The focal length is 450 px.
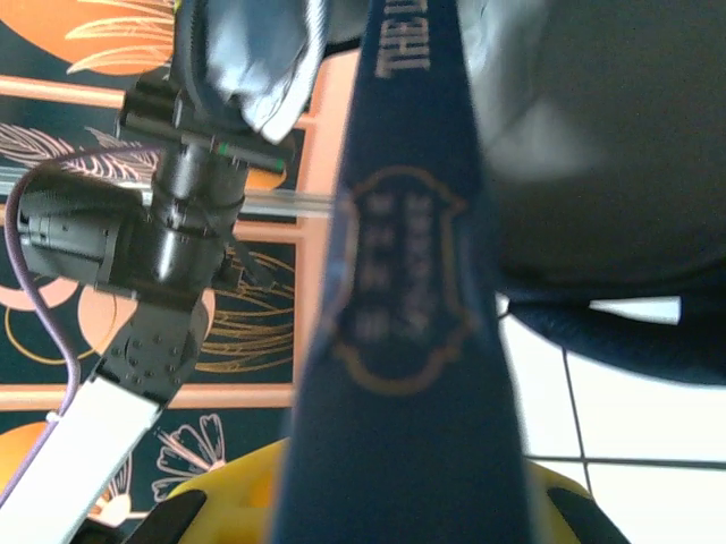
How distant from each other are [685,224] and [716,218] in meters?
0.01

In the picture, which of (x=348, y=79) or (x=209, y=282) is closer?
(x=209, y=282)

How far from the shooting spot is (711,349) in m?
0.17

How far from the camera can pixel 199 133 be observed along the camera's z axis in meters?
0.25

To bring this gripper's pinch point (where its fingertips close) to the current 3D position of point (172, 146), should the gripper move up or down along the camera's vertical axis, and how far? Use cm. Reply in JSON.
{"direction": "up", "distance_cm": 11.0}

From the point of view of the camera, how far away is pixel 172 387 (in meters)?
0.32

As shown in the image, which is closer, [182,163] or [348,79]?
[182,163]

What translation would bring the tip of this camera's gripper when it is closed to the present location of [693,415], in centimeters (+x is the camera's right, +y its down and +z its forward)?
(13.6, 2.4, 9.2)

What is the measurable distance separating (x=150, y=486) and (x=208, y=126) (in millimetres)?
747

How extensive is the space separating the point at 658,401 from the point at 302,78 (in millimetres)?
208

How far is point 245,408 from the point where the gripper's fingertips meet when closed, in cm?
81.4

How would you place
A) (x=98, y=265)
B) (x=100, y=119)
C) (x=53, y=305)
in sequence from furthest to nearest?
(x=53, y=305) → (x=100, y=119) → (x=98, y=265)

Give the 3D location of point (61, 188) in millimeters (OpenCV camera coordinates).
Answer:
(-191, -56, 282)

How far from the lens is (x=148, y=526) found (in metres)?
0.06

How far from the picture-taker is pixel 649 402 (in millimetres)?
206

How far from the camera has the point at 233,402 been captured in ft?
2.77

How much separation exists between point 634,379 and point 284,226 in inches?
33.70

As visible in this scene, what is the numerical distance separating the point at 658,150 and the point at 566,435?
0.537 feet

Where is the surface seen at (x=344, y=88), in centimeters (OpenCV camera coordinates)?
(-2.9, -29.5, 70.0)

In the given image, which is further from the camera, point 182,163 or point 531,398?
point 531,398

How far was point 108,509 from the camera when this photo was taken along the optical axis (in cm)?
75.1

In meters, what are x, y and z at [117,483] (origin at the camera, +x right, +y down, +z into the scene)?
(-0.424, 0.357, 0.767)

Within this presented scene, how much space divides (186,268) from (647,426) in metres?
0.28

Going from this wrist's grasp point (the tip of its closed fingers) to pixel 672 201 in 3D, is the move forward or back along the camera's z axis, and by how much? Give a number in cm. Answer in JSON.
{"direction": "forward", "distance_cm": 10.1}

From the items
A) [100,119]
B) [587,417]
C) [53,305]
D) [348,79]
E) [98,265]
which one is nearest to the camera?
[587,417]

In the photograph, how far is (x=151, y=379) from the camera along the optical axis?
1.047 ft

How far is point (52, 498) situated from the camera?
32.0 centimetres
